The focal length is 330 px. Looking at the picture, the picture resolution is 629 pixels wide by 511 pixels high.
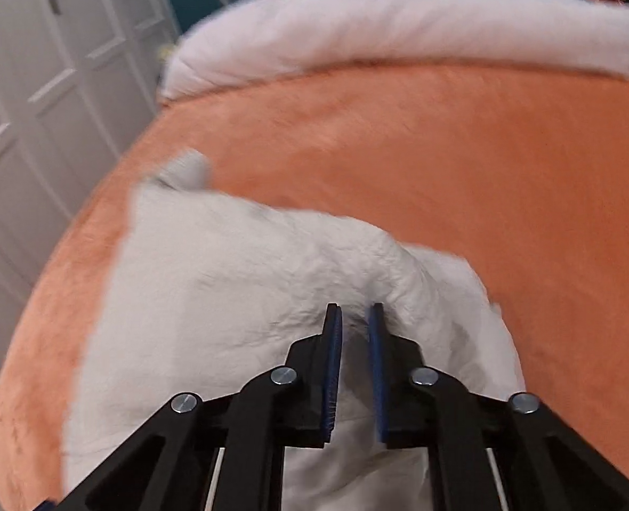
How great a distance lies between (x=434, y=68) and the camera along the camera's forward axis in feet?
1.979

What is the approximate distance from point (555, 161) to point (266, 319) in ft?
1.388

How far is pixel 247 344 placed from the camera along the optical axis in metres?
0.131

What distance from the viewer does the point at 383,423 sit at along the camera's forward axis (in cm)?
6.4

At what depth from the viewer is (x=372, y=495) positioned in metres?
0.099

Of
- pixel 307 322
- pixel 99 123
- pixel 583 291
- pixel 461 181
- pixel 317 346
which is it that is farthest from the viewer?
pixel 99 123

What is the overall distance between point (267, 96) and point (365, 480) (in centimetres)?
77.0

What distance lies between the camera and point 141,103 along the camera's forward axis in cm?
145.5

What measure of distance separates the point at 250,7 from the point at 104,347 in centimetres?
91.3

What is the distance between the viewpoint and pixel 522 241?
11.31 inches

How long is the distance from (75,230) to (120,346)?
1.832 ft

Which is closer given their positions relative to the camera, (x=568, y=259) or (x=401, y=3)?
(x=568, y=259)

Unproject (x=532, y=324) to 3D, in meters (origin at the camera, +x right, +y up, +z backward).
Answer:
(0.186, -0.064, -0.236)

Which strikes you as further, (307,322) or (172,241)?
(172,241)

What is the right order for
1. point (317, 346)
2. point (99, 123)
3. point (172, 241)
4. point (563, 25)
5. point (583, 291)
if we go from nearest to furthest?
point (317, 346), point (172, 241), point (583, 291), point (563, 25), point (99, 123)

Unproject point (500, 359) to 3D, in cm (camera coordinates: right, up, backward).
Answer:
(7.9, -4.7, -12.2)

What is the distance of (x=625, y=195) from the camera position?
26.8cm

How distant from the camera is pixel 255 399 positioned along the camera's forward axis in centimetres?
7.0

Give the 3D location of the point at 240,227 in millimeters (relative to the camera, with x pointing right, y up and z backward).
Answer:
(-38, 14, -164)

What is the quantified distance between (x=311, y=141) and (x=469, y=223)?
29.7cm

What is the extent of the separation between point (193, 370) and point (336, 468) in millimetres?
74

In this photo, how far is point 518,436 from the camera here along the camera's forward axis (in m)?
0.051
